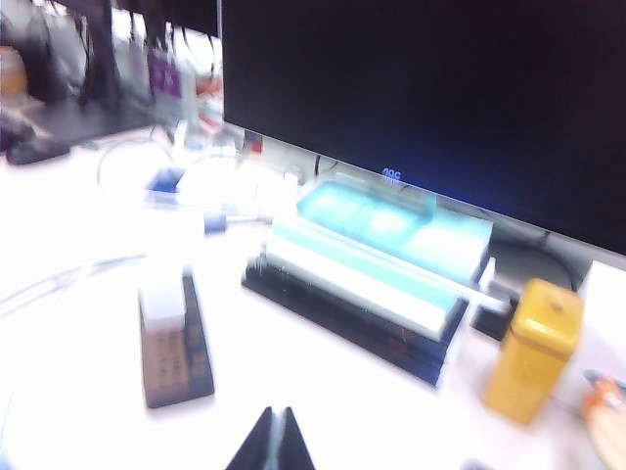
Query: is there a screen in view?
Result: Yes, a large dark one.
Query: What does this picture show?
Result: An overexposed view of a cluttered white desk with a large dark AOC monitor, some boxes and cables, and a dark gripper tip at the bottom edge.
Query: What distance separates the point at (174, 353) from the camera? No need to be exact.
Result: 0.50 m
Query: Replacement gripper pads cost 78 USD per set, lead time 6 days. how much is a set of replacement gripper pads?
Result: 78 USD
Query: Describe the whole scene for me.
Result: A bright, washed-out white work surface sits in front of a big black screen. In front of the screen is a dark-based stack with a pale teal top, with an upright yellow-orange box to its right and a brown and black block with a white top to its left. Cables and blurry clutter fill the upper left, and a dark pointed gripper tip shows at the bottom.
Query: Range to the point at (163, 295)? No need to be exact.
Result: 0.49 m
